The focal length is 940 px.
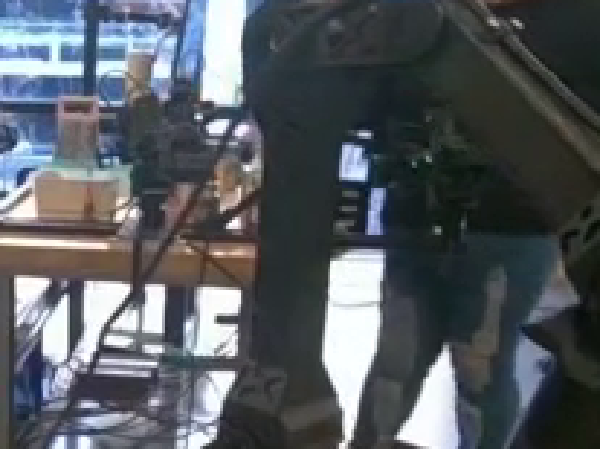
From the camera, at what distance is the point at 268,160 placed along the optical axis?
23.89 inches

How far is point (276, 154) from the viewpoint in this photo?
0.60m

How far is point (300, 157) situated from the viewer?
1.975ft

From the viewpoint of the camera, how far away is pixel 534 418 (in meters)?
0.52

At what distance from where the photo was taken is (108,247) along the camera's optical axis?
5.983ft

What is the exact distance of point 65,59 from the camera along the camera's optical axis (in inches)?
165.19

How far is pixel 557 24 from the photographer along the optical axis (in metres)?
2.17

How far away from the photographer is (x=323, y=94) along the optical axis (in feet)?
1.92

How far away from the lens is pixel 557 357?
504mm

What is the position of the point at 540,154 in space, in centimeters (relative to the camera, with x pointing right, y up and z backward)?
(11.4, 3.2, -51.0)
